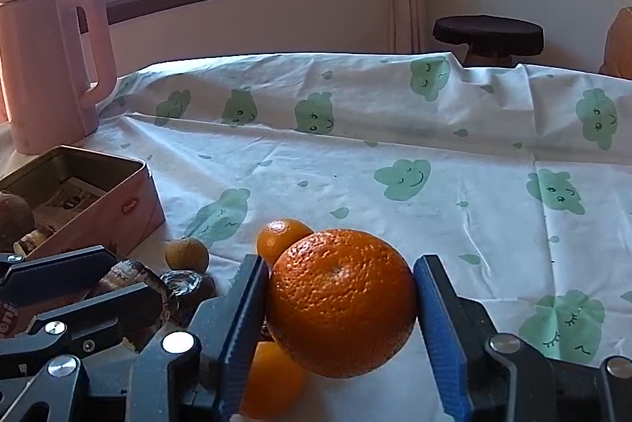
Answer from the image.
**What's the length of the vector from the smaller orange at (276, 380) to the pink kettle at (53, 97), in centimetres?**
Around 46.6 cm, point to point.

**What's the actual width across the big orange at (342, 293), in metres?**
My estimate is 0.042 m.

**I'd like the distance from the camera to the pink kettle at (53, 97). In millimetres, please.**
Close to 419 mm.

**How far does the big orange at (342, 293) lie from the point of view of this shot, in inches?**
It's 4.0 in away.

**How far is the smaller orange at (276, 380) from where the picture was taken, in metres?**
Maybe 0.146 m.

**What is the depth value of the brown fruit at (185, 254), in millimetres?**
Roughly 226 mm from the viewpoint.

